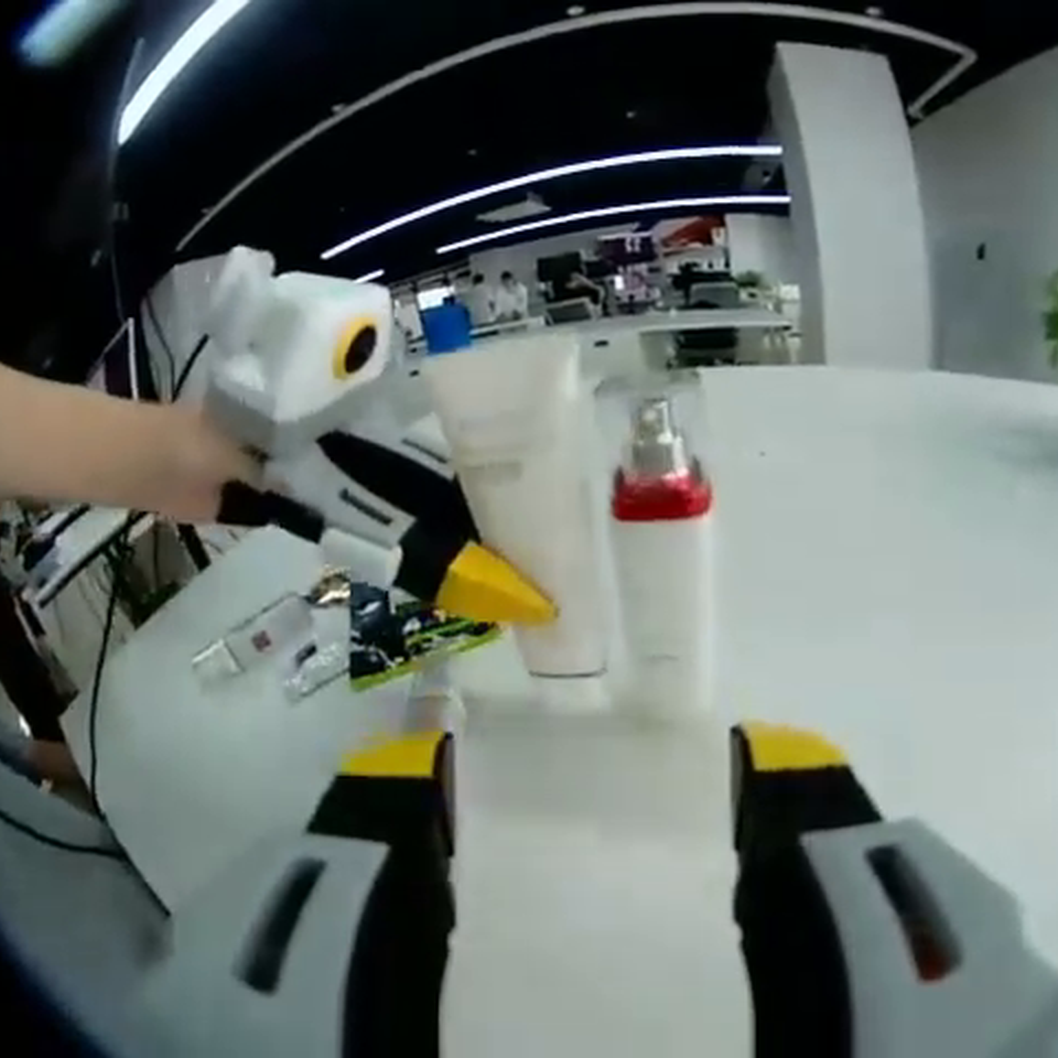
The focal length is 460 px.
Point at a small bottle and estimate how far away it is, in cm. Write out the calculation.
Position in the image: (664, 497)
Opposite edges: (613, 553), (713, 553)
Apparent size = 713 - 613 = 100 px
True size ~ 3.8 cm
Depth = focal length * true size / apparent size = 460 * 3.8 / 100 = 17.5 cm
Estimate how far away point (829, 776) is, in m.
0.072
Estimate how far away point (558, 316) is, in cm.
337.8
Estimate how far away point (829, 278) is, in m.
2.017
